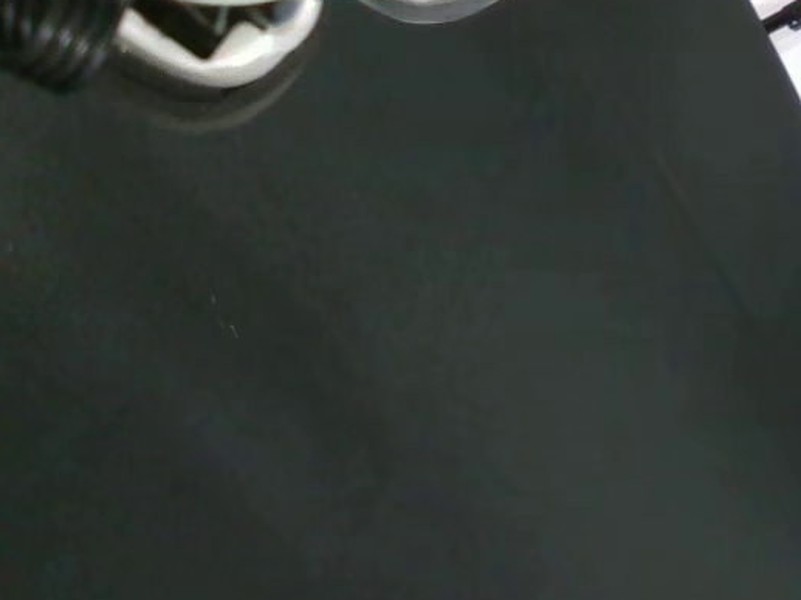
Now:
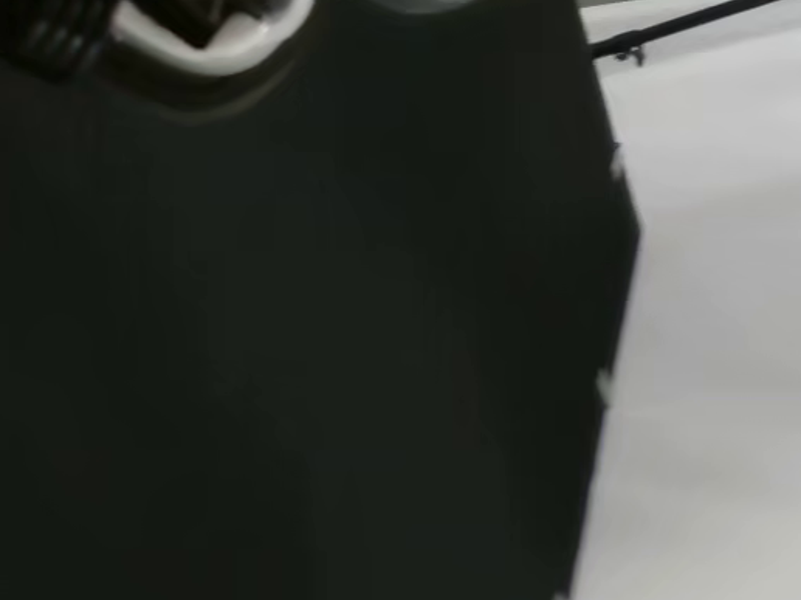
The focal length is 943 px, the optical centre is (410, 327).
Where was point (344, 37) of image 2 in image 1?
[486, 32]
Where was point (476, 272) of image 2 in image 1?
[666, 257]
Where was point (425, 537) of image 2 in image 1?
[653, 541]
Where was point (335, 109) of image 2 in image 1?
[487, 104]
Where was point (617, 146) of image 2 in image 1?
out of view
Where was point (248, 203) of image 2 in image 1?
[410, 205]
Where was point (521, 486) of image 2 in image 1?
[756, 483]
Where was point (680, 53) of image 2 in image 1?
out of view
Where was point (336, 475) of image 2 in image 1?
[544, 477]
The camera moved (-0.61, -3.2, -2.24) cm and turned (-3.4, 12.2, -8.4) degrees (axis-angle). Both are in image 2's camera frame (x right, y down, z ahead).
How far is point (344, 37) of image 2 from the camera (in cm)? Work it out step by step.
Same point in image 1: (486, 32)
Lens distortion: small
With the camera's turn undone = (486, 32) rotated by (3.4, -12.2, 8.4) degrees = (332, -31)
Shift in y = -31 − 37 = -68 px
Pixels from centre = -31 − 327 = -358 px
Depth = (focal length × move down − pixels from centre × move ahead) ÷ shift = (943 × (-3.2) − (-358) × (-2.24)) ÷ (-68) = (-3017.6 − 801.92) ÷ (-68) = -3819.52 ÷ (-68) = 56.2 cm
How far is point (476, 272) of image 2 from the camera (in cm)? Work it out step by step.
Same point in image 1: (666, 257)
Lens distortion: small
With the camera's turn undone = (666, 257) rotated by (3.4, -12.2, 8.4) degrees = (472, 227)
Shift in y = 227 − 272 = -45 px
Pixels from centre = 227 − 327 = -100 px
Depth = (focal length × move down − pixels from centre × move ahead) ÷ shift = (943 × (-3.2) − (-100) × (-2.24)) ÷ (-45) = (-3017.6 − 224) ÷ (-45) = -3241.6 ÷ (-45) = 72.0 cm
